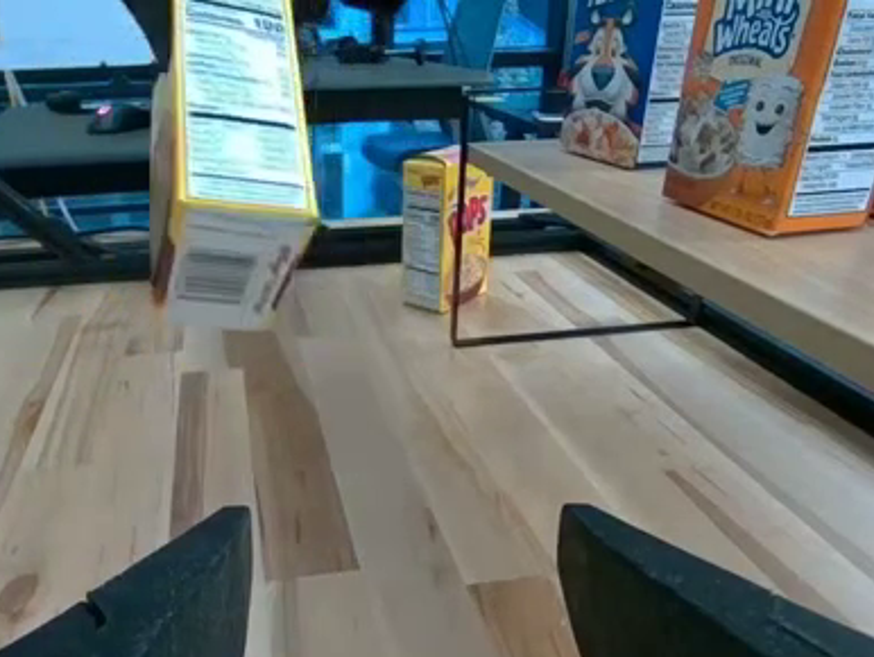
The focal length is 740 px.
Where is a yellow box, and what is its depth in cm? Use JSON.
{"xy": [429, 171], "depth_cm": 57.3}
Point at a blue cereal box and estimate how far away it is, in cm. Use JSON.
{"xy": [639, 66], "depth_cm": 37.9}
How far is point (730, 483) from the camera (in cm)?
39.6
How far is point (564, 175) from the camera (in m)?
0.391
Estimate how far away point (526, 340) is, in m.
0.568
